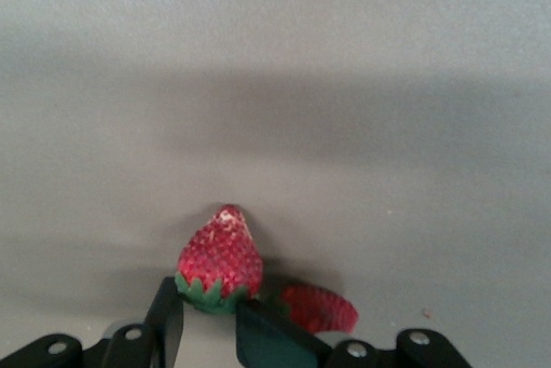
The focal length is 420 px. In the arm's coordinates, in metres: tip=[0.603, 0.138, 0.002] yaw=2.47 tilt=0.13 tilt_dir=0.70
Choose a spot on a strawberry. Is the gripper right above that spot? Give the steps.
Strawberry: pixel (218, 274)
Spot straight below the gripper: (218, 293)
Gap right in the image ≈ 0.003 m
Gap up in the image ≈ 0.022 m
Image right, in the arm's axes = (cos(yaw), sin(yaw)) = (cos(2.47), sin(2.47)) = (-0.783, 0.622)
Image up, in the arm's axes = (-sin(yaw), cos(yaw)) = (-0.622, -0.783)
Move = gap right × image right + gap up × image up = 0.003 × (-0.783, 0.622) + 0.022 × (-0.622, -0.783) = (-0.016, -0.015) m
New position = tip + move = (0.603, 0.138) + (-0.016, -0.015) = (0.587, 0.123) m
Distance to move = √((-0.016)² + (-0.015)²) = 0.022 m
Lined up (within 0.02 m)? 0.022 ≥ 0.02, so no
